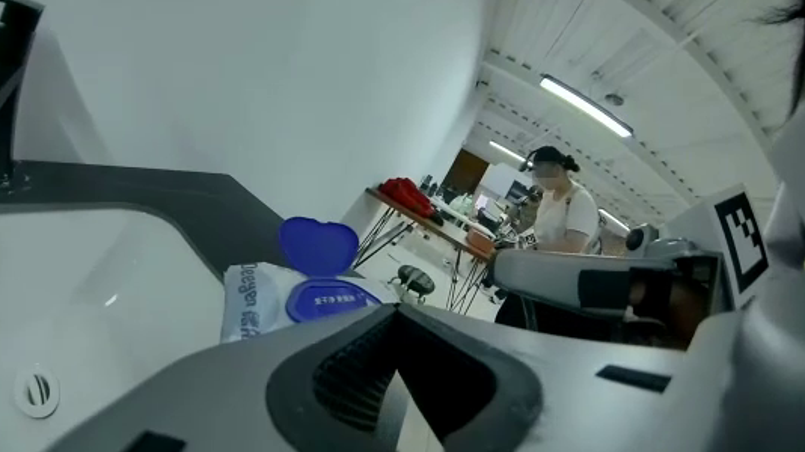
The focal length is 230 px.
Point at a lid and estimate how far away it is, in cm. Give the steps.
Location: (318, 247)
Opposite edges: (280, 242), (355, 255)
Size in the image = sqrt((355 - 280)^2 + (255 - 242)^2) = 76 px
Physical size ≈ 9.8 cm
Distance from the camera = focal length * physical size / size in the image = 230 * 9.8 / 76 = 29.7 cm
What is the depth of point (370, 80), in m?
0.760
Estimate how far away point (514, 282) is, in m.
0.114
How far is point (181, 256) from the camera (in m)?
0.198
